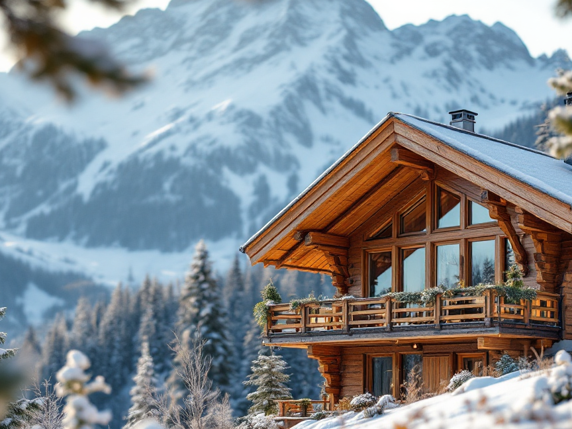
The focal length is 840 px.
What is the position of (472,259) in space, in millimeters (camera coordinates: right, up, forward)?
(4583, -1099, 20478)

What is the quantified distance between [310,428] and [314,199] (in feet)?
24.3

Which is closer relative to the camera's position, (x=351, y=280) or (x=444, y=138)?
(x=444, y=138)

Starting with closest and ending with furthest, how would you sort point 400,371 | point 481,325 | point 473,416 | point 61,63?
point 61,63 → point 473,416 → point 481,325 → point 400,371

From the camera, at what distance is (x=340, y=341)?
2095cm

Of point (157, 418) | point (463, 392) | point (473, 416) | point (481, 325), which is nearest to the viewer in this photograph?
point (473, 416)

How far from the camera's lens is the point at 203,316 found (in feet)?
169

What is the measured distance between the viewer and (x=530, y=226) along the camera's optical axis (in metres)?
18.2

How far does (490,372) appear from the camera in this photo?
59.1 feet

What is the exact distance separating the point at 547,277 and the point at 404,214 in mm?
4537

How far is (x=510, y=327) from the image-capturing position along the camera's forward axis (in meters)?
17.4

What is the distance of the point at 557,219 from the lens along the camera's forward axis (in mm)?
16947

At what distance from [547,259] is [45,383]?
16752 millimetres

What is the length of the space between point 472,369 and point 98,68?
16.4m

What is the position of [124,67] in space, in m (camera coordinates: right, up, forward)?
(-1.13, 1.03, 5.93)

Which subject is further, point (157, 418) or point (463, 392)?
point (157, 418)

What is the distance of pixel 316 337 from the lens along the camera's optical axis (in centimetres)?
2144

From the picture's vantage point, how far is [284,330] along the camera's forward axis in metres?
22.9

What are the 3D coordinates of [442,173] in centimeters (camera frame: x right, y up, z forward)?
(394, 104, 2102)

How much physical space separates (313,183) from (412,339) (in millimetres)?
4835

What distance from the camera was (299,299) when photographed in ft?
71.3

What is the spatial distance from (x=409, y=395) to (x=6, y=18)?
427 inches

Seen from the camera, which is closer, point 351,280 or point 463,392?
point 463,392
